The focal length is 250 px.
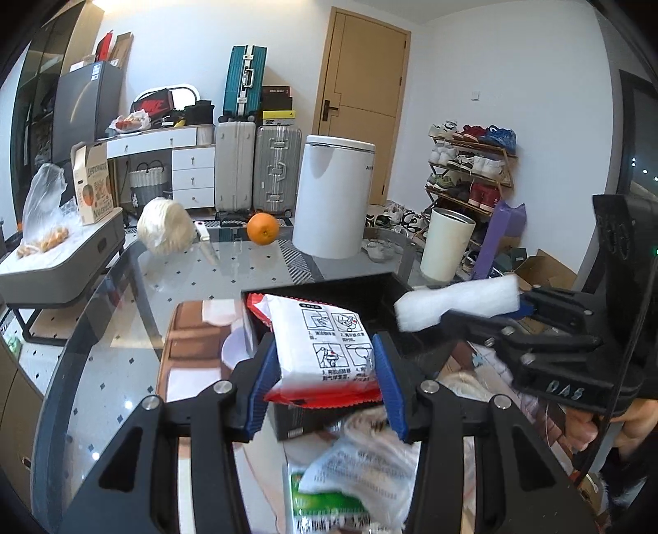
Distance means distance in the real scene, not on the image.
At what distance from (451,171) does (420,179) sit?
534mm

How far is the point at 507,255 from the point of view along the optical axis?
1.210 metres

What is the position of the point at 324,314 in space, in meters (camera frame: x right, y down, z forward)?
(-0.002, 0.020, 0.123)

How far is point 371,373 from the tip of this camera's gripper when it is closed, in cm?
3.2

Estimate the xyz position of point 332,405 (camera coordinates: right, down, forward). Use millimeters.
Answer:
(2, 56, 96)

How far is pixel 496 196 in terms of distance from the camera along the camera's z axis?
4.155ft

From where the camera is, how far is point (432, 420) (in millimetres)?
60

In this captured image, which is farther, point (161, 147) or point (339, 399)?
point (161, 147)

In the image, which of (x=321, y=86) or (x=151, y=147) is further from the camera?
(x=321, y=86)

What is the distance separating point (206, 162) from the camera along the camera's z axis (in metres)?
1.596

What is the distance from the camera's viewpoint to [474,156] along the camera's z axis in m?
1.317

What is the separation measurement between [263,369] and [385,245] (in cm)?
52.7

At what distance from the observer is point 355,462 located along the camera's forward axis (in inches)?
5.71

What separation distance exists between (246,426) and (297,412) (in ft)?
0.334

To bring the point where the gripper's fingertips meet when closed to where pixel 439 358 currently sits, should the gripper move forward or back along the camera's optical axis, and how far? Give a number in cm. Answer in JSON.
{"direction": "forward", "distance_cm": 7.7}

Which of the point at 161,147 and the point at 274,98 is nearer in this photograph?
the point at 161,147

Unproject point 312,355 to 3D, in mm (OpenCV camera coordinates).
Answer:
(-6, 34, 100)

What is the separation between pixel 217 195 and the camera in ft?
5.758

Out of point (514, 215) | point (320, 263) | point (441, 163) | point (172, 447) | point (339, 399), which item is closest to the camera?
point (172, 447)

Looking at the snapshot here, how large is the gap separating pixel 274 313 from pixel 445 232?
0.369 meters

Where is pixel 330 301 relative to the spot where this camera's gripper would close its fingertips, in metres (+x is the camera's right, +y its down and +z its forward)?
(0.002, -0.004, 0.138)

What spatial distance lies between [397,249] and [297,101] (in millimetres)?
2086

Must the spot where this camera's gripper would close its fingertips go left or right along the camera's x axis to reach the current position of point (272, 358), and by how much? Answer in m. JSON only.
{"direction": "left", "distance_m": 0.022}

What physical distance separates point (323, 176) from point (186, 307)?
301 millimetres

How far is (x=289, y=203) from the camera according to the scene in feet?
6.443

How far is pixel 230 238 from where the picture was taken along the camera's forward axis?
19.69 inches

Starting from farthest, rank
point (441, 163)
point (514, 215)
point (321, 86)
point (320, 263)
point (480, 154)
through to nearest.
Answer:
point (321, 86) > point (441, 163) > point (480, 154) > point (514, 215) > point (320, 263)
